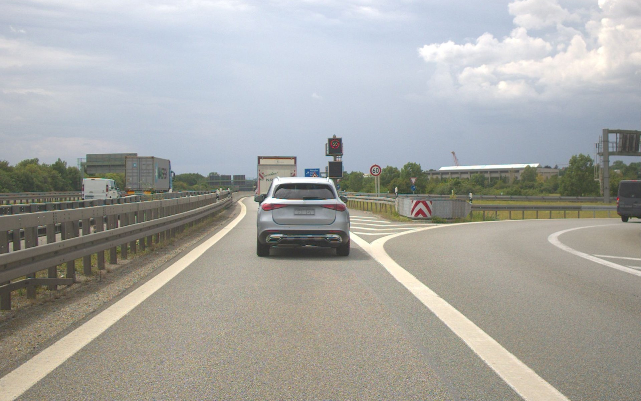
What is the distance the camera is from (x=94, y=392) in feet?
27.1

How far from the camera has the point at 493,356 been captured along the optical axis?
996 centimetres

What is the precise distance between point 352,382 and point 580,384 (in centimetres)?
176

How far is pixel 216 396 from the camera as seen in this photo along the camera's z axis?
8134 mm

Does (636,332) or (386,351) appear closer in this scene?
(386,351)

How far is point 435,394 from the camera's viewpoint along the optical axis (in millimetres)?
8231

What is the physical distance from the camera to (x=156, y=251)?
82.4 feet

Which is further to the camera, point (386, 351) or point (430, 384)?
point (386, 351)

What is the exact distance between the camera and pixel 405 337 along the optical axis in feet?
36.7

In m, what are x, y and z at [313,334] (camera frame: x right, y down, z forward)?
(-0.05, 1.36, 11.32)

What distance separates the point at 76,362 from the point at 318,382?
2.22 meters

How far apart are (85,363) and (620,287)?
9392mm

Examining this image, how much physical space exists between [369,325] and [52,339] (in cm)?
326

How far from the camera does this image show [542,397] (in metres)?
8.09

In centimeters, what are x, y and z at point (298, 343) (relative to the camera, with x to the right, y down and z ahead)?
(-18, 137, 1070)

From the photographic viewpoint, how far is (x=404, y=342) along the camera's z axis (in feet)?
35.5

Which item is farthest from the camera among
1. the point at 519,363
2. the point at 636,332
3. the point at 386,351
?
the point at 636,332

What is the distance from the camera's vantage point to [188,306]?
13867mm

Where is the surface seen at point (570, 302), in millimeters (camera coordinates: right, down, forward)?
(3164, 1329, 14378)

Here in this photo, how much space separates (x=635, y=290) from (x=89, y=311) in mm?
7583

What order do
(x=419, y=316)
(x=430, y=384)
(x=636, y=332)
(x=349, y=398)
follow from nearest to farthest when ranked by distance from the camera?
1. (x=349, y=398)
2. (x=430, y=384)
3. (x=636, y=332)
4. (x=419, y=316)

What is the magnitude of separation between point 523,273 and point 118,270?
7.01m

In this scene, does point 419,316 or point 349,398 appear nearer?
point 349,398
